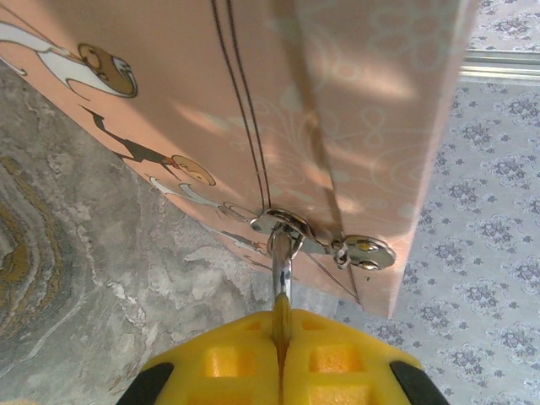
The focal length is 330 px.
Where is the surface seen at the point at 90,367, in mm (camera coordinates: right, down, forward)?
(-61, 54, 108)

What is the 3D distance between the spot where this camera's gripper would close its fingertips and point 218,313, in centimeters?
9.9

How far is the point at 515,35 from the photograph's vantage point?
1.809ft

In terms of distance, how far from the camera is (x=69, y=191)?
0.290 ft

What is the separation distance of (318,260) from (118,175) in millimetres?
73

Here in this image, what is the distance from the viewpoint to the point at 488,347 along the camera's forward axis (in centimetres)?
55.5

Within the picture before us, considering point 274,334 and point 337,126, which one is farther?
point 274,334

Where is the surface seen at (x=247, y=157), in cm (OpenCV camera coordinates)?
(-0.5, -0.9, 6.8)

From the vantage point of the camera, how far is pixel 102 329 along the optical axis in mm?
109

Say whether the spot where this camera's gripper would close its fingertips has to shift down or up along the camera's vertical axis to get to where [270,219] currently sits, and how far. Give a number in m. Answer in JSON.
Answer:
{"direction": "up", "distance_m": 0.030}

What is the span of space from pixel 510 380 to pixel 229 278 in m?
0.60

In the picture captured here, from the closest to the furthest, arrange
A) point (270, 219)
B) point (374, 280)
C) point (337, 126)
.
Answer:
point (337, 126)
point (270, 219)
point (374, 280)

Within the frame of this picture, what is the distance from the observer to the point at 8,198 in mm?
76

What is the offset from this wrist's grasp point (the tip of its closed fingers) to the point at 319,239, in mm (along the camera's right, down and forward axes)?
(12, -24, 7)

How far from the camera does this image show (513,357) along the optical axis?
0.54m

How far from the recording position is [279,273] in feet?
0.28

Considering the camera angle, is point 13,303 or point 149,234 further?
point 149,234

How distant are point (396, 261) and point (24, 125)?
0.330 ft

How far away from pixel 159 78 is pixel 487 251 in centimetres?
66.8

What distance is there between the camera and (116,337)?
0.12 metres

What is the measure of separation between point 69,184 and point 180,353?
0.06 meters

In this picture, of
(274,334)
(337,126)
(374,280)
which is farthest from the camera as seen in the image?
(374,280)

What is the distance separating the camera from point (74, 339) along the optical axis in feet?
0.33

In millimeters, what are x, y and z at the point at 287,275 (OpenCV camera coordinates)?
(3, 19, 85)

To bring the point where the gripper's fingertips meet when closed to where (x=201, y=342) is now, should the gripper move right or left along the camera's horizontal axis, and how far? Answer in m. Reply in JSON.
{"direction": "left", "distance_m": 0.017}

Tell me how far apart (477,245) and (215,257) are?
0.58 meters

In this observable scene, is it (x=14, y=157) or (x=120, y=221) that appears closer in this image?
(x=14, y=157)
